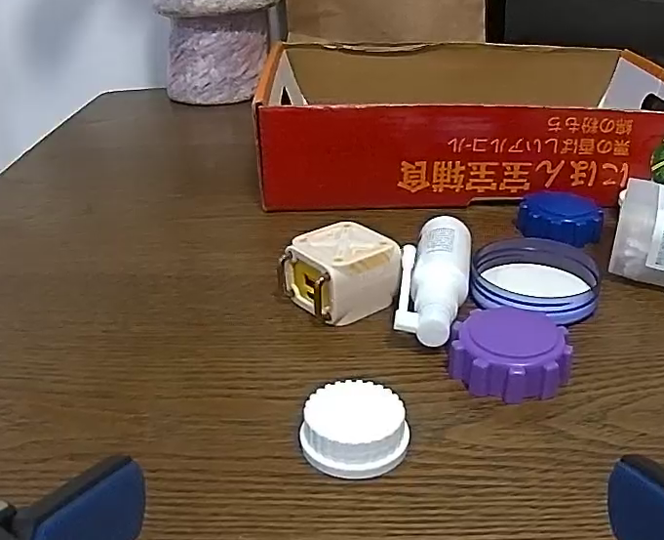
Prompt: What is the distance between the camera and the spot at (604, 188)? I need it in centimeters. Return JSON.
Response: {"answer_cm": 46.8}

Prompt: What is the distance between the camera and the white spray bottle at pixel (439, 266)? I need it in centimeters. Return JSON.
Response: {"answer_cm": 34.8}

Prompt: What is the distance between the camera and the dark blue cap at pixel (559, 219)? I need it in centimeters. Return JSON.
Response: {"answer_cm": 42.0}

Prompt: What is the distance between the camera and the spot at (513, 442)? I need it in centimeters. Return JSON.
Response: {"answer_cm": 27.3}

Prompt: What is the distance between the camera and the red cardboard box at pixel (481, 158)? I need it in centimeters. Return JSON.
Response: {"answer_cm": 45.6}

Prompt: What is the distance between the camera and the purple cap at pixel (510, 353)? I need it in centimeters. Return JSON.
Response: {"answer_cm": 29.5}

